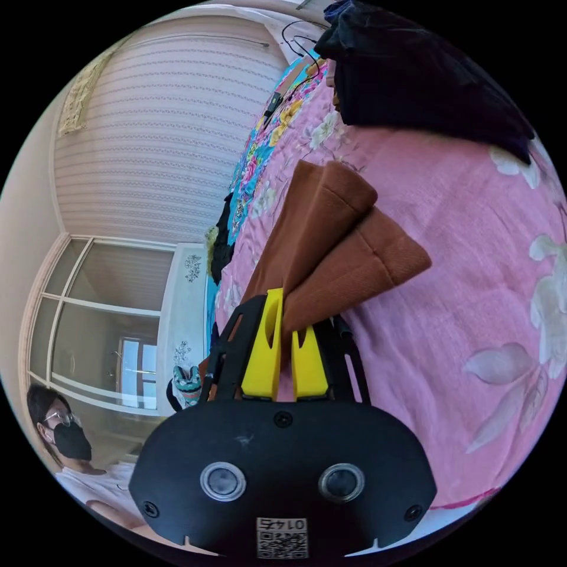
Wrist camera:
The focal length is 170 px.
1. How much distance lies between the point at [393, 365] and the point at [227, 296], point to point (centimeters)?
~63.7cm
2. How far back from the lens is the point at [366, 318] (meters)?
~0.135m
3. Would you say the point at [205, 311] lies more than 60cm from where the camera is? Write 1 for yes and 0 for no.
1
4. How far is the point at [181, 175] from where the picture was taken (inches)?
~44.8in
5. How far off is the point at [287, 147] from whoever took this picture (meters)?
~0.322m
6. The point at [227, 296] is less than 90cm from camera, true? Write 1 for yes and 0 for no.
1
